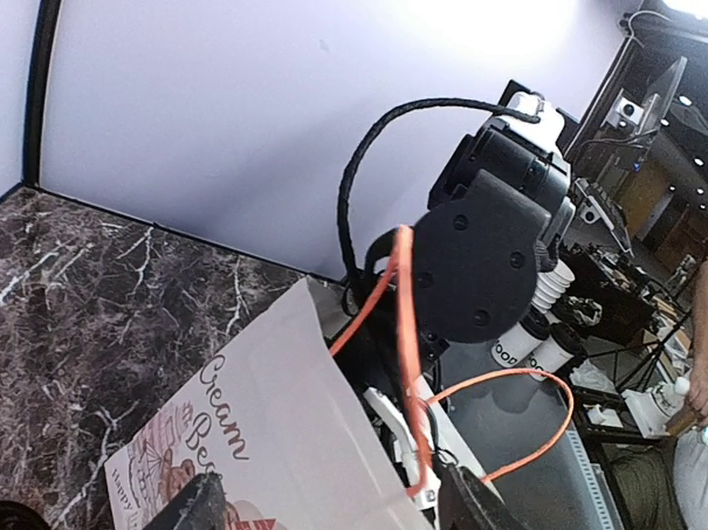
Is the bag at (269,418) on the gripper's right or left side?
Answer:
Left.
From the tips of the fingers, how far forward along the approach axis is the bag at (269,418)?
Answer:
Around 0.078 metres.
